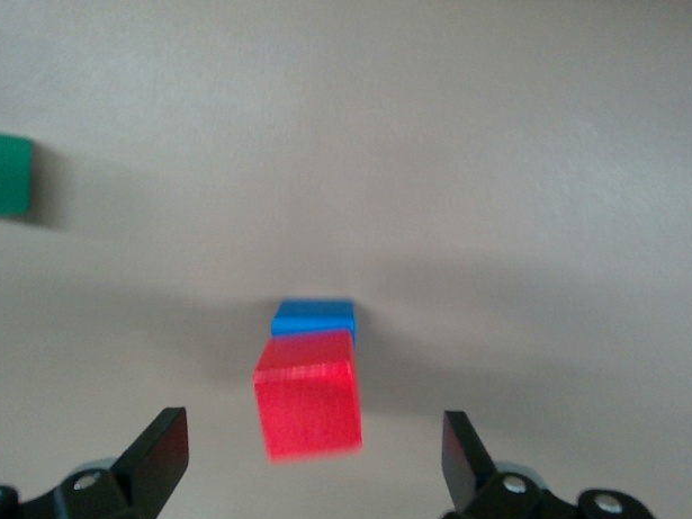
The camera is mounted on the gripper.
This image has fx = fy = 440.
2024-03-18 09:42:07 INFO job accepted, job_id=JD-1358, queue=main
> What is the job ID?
JD-1358
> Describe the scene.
A red block and a blue block sit together near the middle of a plain, pale grey surface, with soft shadows around them. Part of a green block shows at the left edge. Two black gripper fingers with silver screws reach in from the bottom corners.
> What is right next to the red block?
A blue block.
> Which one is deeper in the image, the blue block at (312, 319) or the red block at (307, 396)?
blue block
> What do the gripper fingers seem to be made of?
Black plastic or metal.
